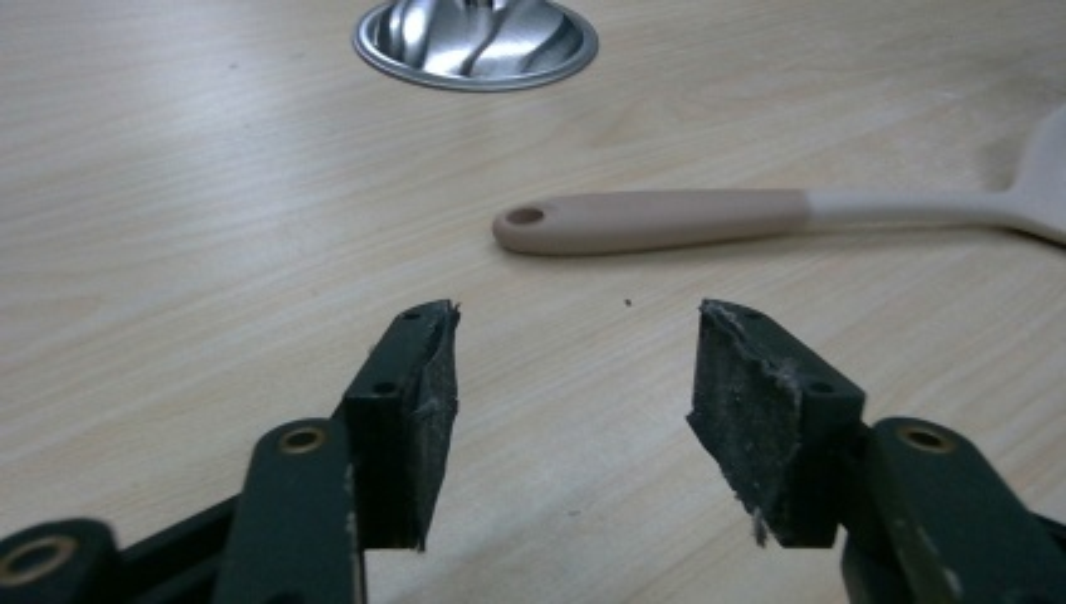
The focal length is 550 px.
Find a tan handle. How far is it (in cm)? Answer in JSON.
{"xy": [602, 222], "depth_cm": 20.0}
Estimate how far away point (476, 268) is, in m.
0.199
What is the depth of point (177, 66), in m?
0.280
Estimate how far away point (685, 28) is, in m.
0.369
